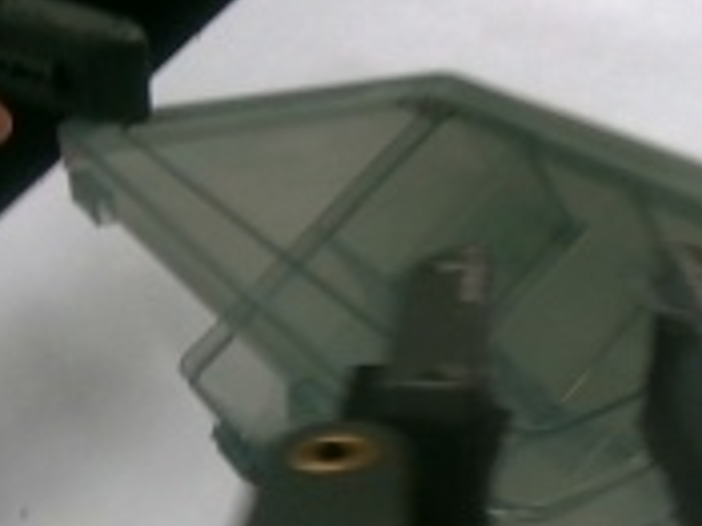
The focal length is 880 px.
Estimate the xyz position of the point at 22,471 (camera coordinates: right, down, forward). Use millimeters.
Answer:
(-134, 87, 384)

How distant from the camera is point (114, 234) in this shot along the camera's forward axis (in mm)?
468

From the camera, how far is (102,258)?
1.506 ft

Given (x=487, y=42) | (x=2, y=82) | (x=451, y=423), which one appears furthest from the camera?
(x=487, y=42)

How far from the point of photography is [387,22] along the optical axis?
0.460 m

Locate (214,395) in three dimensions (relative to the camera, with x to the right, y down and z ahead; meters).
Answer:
(-0.041, 0.042, 0.283)

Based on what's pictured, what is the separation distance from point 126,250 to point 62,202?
8.9cm

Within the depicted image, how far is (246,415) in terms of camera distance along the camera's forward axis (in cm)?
27.3

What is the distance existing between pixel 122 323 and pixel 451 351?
0.344 meters

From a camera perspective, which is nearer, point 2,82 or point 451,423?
point 451,423

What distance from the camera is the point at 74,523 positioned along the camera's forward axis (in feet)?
1.128

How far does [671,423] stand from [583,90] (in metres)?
0.271

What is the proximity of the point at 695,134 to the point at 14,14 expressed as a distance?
0.211m

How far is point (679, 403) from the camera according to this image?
90 mm

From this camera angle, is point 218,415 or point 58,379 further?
point 58,379

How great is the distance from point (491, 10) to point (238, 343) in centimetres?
21.2

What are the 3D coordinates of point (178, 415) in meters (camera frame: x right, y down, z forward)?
(-0.065, 0.060, 0.352)

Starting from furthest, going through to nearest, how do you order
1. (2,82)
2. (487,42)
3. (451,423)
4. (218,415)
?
1. (487,42)
2. (218,415)
3. (2,82)
4. (451,423)

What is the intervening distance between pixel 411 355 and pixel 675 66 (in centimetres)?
27.6

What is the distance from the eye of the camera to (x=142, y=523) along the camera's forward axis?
0.323m

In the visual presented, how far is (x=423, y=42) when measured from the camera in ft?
1.409

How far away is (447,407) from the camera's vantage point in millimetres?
80
